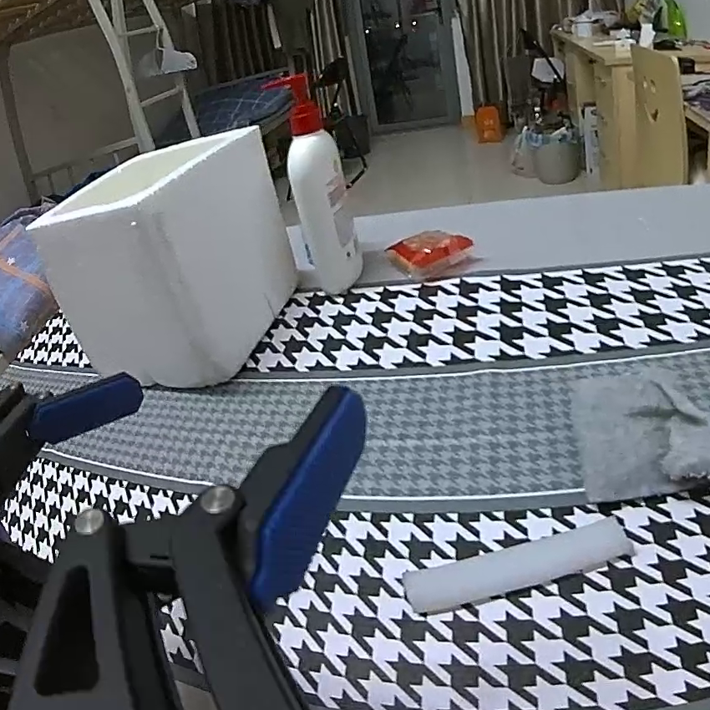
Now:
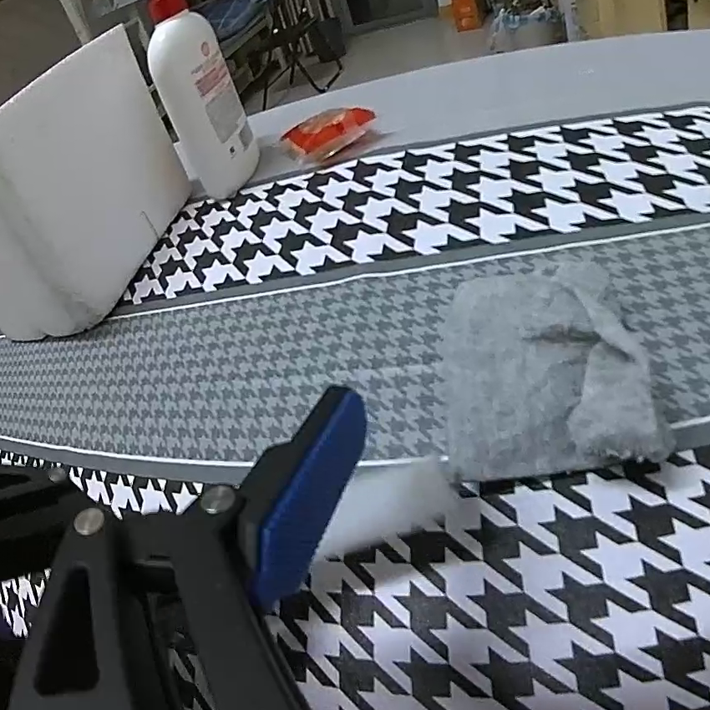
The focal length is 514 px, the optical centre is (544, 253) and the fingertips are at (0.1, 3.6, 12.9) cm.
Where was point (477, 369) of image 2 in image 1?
[600, 433]
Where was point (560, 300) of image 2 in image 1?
[650, 390]
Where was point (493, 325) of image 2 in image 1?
[606, 406]
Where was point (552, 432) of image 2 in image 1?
[651, 468]
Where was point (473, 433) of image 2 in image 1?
[603, 470]
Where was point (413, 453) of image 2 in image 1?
[549, 488]
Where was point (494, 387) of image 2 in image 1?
[613, 443]
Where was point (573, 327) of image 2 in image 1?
[658, 406]
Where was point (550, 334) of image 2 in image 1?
[643, 411]
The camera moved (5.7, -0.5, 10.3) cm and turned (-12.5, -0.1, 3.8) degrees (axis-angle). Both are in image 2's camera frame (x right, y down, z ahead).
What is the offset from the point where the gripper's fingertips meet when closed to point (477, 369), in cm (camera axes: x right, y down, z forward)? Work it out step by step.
Same point in image 1: (600, 433)
Lens distortion: small
Without the rotation = (600, 433) rotated by (12.5, 0.1, -3.8) degrees = (606, 311)
Shift in x = 606 - 477 = 129 px
Pixels from centre = 606 - 544 = 62 px
Depth = (focal length * move right - pixels from centre * move ahead) / shift = (514 * 5.7 - 62 * 10.3) / 129 = (2929.8 - 638.6) / 129 = 2291.2 / 129 = 17.8 cm
Right of the camera = (x - centre x) * depth / focal length = (477 - 544) * 17.8 / 514 = -2.3 cm
Down from the camera = (y - centre y) * depth / focal length = (369 - 253) * 17.8 / 514 = 4.0 cm
From the fingertips = (right, down, depth) - fingertips = (-2.3, 4.0, 17.8) - (0.1, 3.6, 12.9) = (-2.4, 0.4, 4.9) cm
Would closing now pinch that exact spot? no
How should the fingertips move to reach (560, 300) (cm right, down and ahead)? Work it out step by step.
Same point in image 1: (650, 390)
Lens distortion: too large to triangulate
Depth by eye ~ 17.5 cm
Right of the camera = (x - centre x) * depth / focal length = (560 - 544) * 17.5 / 514 = 0.5 cm
Down from the camera = (y - centre y) * depth / focal length = (300 - 253) * 17.5 / 514 = 1.6 cm
From the fingertips = (right, down, depth) - fingertips = (0.5, 1.6, 17.5) - (0.1, 3.6, 12.9) = (0.4, -2.0, 4.6) cm
Would closing now pinch that exact spot? no
